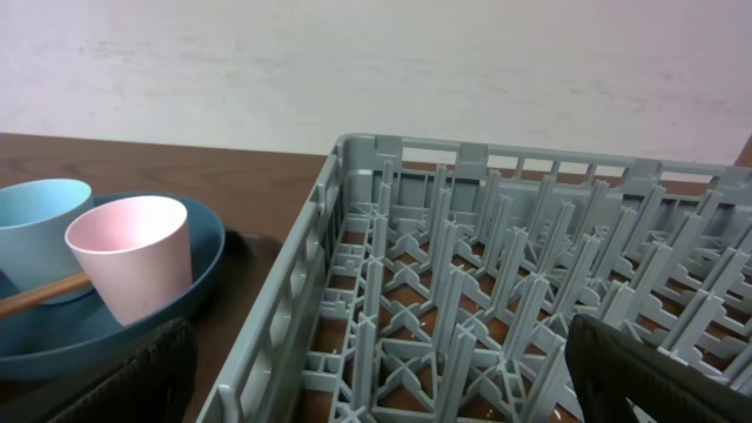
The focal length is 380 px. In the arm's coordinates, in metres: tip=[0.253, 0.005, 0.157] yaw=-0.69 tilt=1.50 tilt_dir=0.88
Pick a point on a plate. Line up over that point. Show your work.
Plate: at (61, 336)
Going straight down, the gripper lands: below the image
Offset right in the image ~ -0.229 m
Offset up in the image ~ 0.133 m
Image right, in the arm's axes = (cos(yaw), sin(yaw)) = (cos(-0.69), sin(-0.69)) = (0.771, -0.637)
Image up, in the arm's axes = (-sin(yaw), cos(yaw)) = (0.637, 0.771)
Move = offset right * image right + offset up * image up = -0.229 * (0.771, -0.637) + 0.133 * (0.637, 0.771) = (-0.092, 0.248) m
Goal = tip + move = (0.253, 0.005) + (-0.092, 0.248) = (0.161, 0.253) m
Distance to move = sqrt((-0.092)**2 + 0.248**2) = 0.265 m
Lined up already (within 0.02 m)? 0.265 >= 0.02, so no
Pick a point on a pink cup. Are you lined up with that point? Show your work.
Pink cup: at (129, 236)
Going straight down, the gripper lands: below the image
Offset right in the image ~ -0.188 m
Offset up in the image ~ 0.181 m
Image right, in the arm's axes = (cos(yaw), sin(yaw)) = (cos(-0.69), sin(-0.69)) = (0.771, -0.637)
Image up, in the arm's axes = (-sin(yaw), cos(yaw)) = (0.637, 0.771)
Move = offset right * image right + offset up * image up = -0.188 * (0.771, -0.637) + 0.181 * (0.637, 0.771) = (-0.030, 0.259) m
Goal = tip + move = (0.253, 0.005) + (-0.030, 0.259) = (0.223, 0.264) m
Distance to move = sqrt((-0.030)**2 + 0.259**2) = 0.261 m
Lined up (within 0.02 m)? 0.261 >= 0.02, so no
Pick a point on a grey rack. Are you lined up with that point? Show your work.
Grey rack: at (546, 248)
Going straight down, the gripper lands: below the image
Offset right in the image ~ 0.168 m
Offset up in the image ~ 0.235 m
Image right, in the arm's axes = (cos(yaw), sin(yaw)) = (cos(-0.69), sin(-0.69)) = (0.771, -0.637)
Image up, in the arm's axes = (-sin(yaw), cos(yaw)) = (0.637, 0.771)
Move = offset right * image right + offset up * image up = 0.168 * (0.771, -0.637) + 0.235 * (0.637, 0.771) = (0.279, 0.074) m
Goal = tip + move = (0.253, 0.005) + (0.279, 0.074) = (0.532, 0.079) m
Distance to move = sqrt(0.279**2 + 0.074**2) = 0.289 m
Lined up (within 0.02 m)? 0.289 >= 0.02, so no
